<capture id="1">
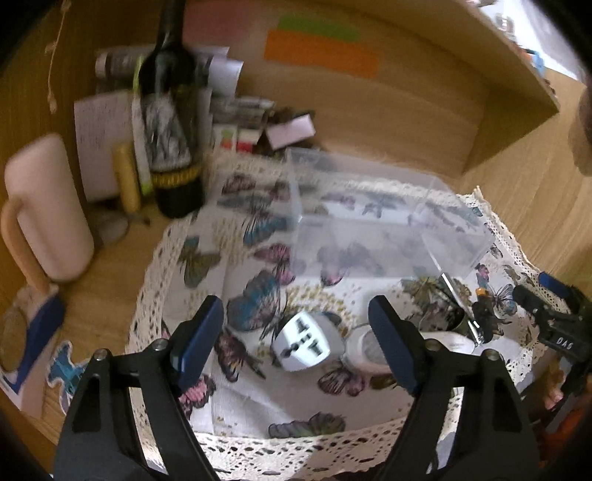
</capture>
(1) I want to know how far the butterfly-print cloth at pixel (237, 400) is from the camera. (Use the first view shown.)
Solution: 0.120 m
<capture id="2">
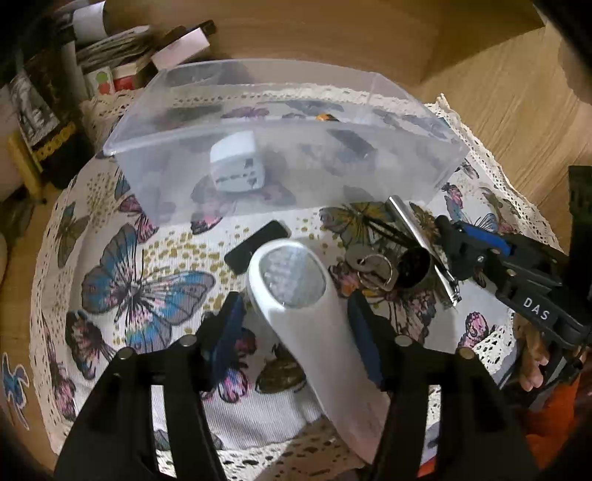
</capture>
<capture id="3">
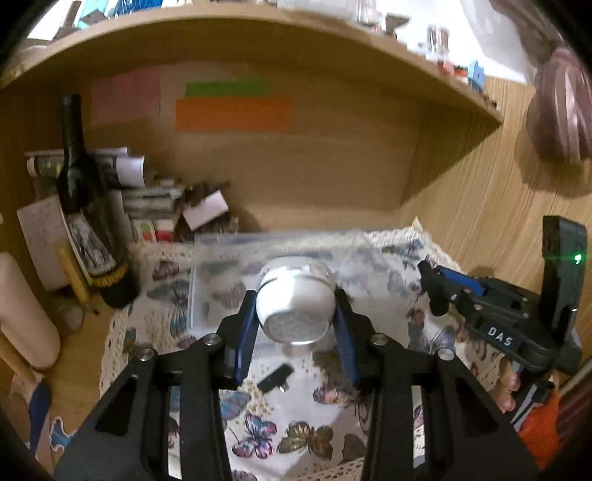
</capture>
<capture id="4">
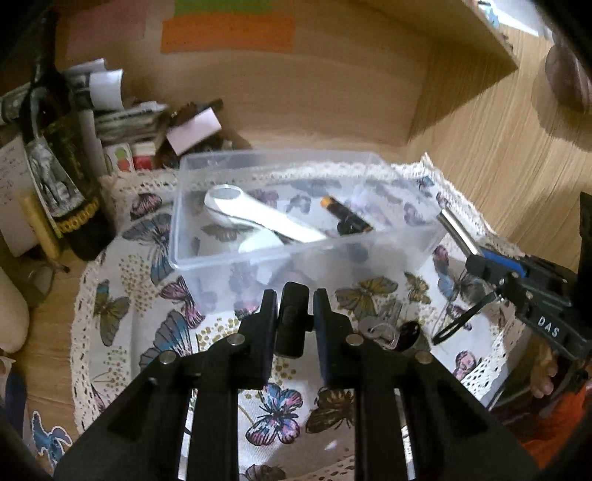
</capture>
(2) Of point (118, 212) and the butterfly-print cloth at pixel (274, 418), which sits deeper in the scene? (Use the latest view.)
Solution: point (118, 212)
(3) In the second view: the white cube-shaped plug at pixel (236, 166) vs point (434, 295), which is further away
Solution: point (434, 295)
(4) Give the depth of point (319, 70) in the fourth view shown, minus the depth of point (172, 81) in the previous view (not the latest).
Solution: 0.045 m
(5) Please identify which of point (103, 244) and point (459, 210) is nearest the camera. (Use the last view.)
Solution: point (103, 244)
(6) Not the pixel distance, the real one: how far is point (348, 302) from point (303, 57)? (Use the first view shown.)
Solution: 0.390 m
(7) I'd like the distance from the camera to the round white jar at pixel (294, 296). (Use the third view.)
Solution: 0.102 m
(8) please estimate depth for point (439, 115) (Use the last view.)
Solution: 0.365 m
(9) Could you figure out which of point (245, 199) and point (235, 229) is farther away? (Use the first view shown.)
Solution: point (245, 199)
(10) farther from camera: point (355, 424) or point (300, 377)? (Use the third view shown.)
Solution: point (300, 377)
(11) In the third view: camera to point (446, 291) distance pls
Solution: 0.162 m
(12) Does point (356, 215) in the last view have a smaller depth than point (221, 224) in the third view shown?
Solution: yes
